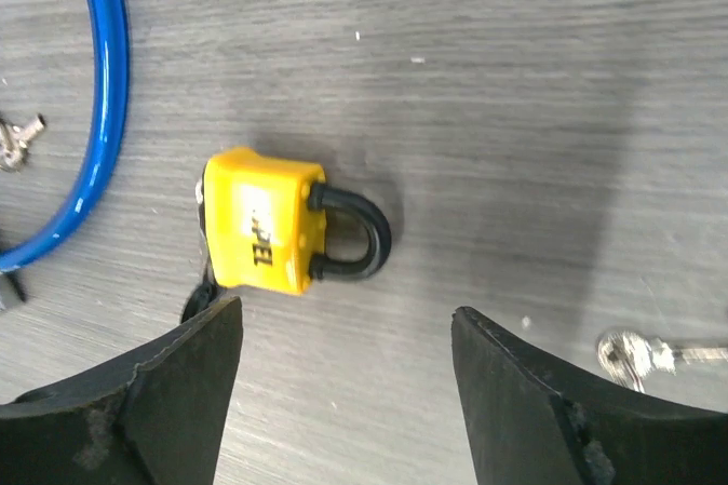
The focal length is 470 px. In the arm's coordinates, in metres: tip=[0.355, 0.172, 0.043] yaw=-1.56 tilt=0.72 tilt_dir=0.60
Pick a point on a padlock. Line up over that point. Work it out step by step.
Padlock: pixel (267, 197)
Where the gripper would land: (378, 284)
Offset right in the picture ≈ -0.028 m
Offset up in the picture ≈ 0.035 m
Picture right, in the arm's axes = (cos(yaw), sin(yaw)) = (cos(-1.56), sin(-1.56)) = (0.011, -1.000)
Picture up, in the arm's axes = (-sin(yaw), cos(yaw)) = (1.000, 0.011)
Move = offset right * picture right + offset up * picture up = -0.028 * (0.011, -1.000) + 0.035 * (1.000, 0.011) = (0.035, 0.028) m
New position = tip + move = (0.355, 0.172) + (0.035, 0.028) = (0.390, 0.200) m
Length of the move = sqrt(0.035^2 + 0.028^2) = 0.045 m
Already lined up (within 0.02 m)? 0.045 >= 0.02, so no
